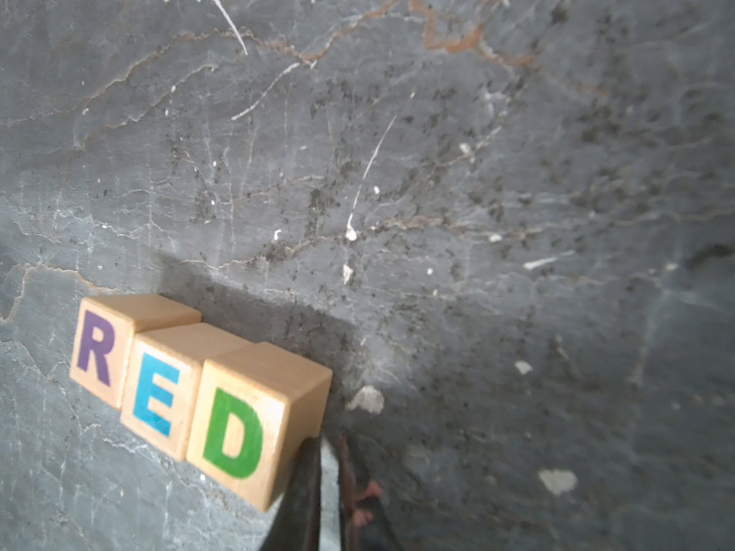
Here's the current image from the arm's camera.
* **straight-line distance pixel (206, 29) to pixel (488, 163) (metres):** 0.122
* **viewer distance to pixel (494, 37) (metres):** 0.090
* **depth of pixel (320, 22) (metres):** 0.105
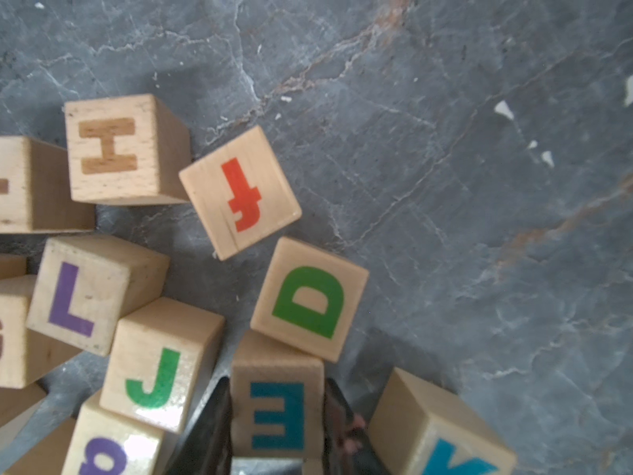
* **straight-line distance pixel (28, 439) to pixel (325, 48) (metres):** 0.206
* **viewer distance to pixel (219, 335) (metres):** 0.102
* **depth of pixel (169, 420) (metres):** 0.081
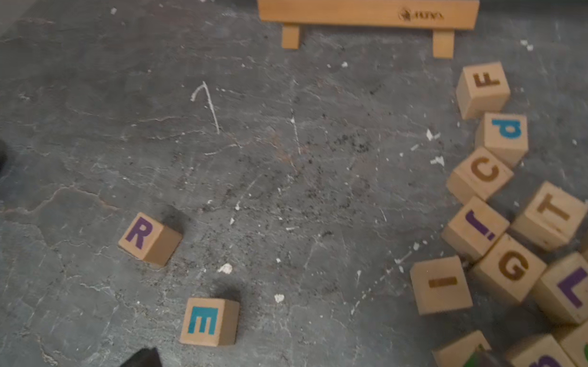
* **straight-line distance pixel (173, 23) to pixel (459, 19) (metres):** 0.330
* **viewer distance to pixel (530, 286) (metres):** 0.188
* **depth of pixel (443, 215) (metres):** 0.245
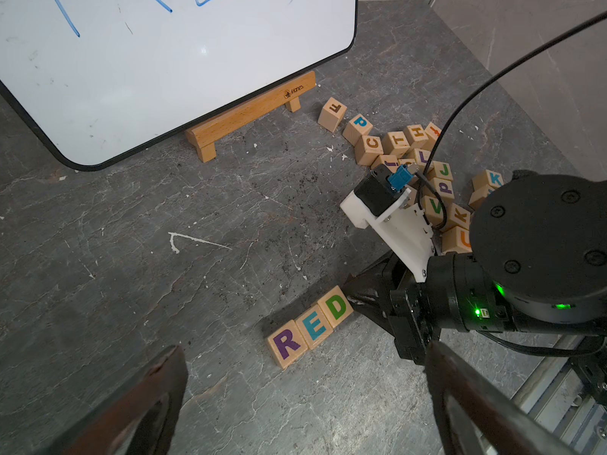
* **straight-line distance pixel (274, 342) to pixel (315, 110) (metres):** 0.328
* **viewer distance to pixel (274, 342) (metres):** 0.240
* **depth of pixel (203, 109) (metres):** 0.283
